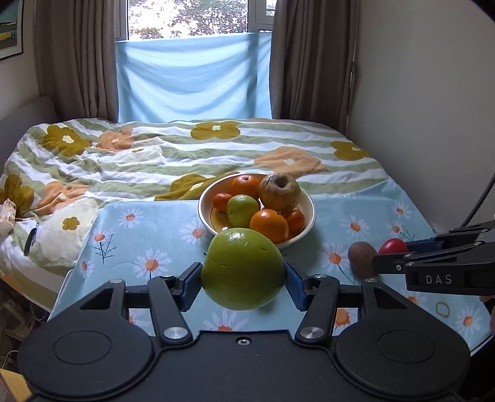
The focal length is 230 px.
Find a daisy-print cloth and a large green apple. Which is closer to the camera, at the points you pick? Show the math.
Daisy-print cloth: at (169, 239), depth: about 36.8 cm
Large green apple: at (243, 272), depth: about 12.1 cm
Depths: 12.1 < 36.8
Answer: large green apple
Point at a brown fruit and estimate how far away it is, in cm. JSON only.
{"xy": [361, 253], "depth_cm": 30.8}
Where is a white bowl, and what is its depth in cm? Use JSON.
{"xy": [220, 186], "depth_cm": 43.7}
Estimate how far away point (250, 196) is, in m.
0.371
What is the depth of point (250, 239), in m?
0.130
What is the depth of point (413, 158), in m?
0.852
